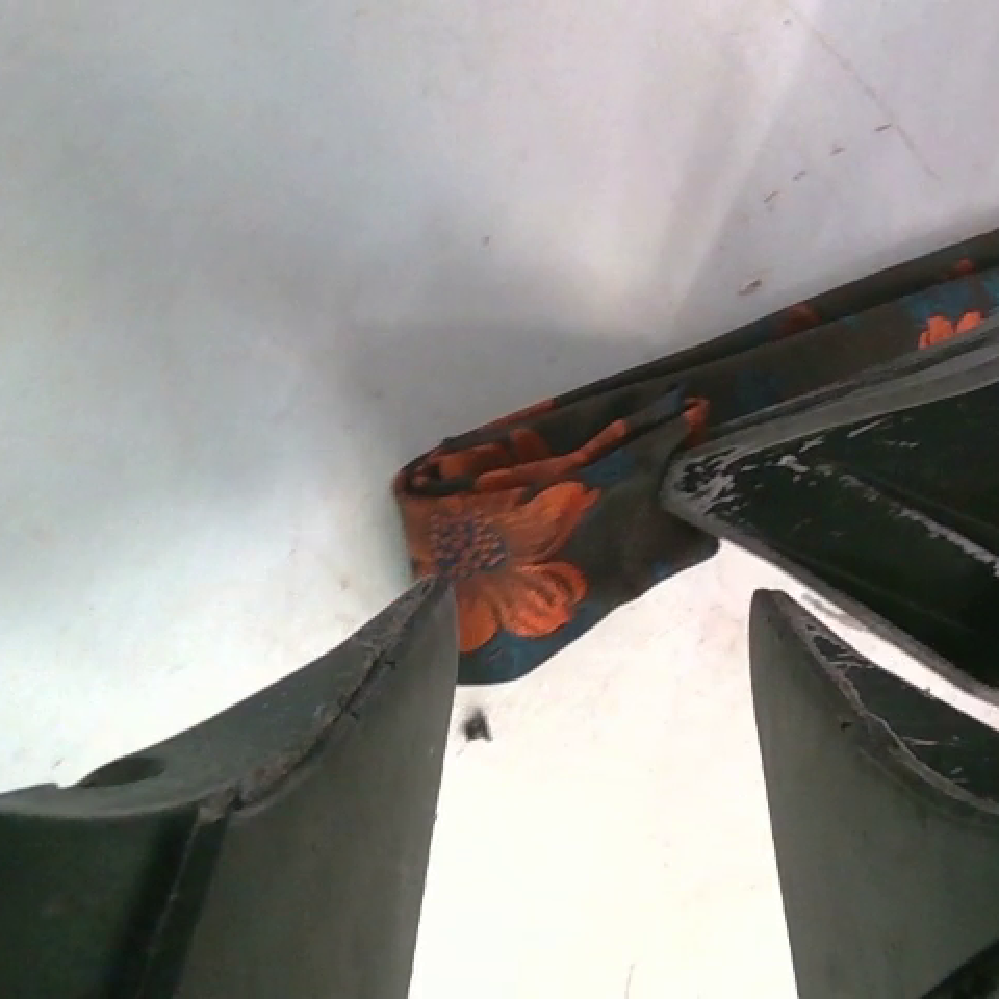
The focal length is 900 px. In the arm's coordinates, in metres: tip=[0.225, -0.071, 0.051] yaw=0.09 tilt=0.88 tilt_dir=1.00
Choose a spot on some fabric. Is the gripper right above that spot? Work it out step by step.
Fabric: pixel (542, 525)
Spot straight below the gripper: (530, 576)
Offset right in the image ≈ 0.003 m
Offset up in the image ≈ 0.010 m
Image right, in the arm's axes = (cos(yaw), sin(yaw)) = (cos(0.09), sin(0.09)) = (0.996, 0.090)
Image up, in the arm's axes = (-sin(yaw), cos(yaw)) = (-0.090, 0.996)
Move = offset right * image right + offset up * image up = 0.003 * (0.996, 0.090) + 0.010 * (-0.090, 0.996) = (0.002, 0.010) m
Target = tip + move = (0.225, -0.071) + (0.002, 0.010) = (0.227, -0.061) m
Distance to move = sqrt(0.002^2 + 0.010^2) = 0.010 m
Lined up (within 0.02 m)? 0.010 < 0.02, so yes
